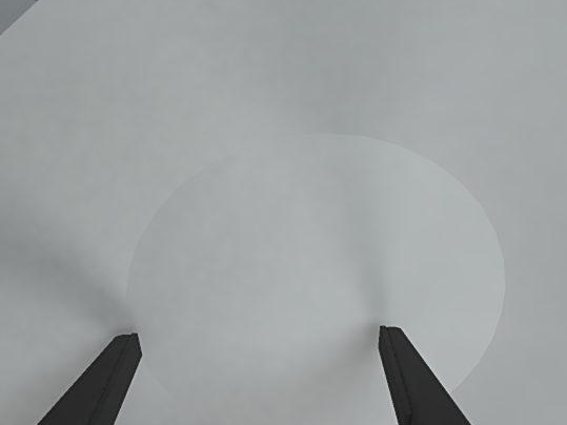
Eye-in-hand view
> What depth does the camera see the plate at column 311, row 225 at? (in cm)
About 12.6 cm.
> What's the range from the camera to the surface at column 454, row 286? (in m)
Depth: 0.135 m.
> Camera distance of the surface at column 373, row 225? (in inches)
Roughly 5.0 in.
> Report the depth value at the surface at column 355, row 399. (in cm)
Approximately 15.4 cm.
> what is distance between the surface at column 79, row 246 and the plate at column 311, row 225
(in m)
Estimated: 0.062 m.
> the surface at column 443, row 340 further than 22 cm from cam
no
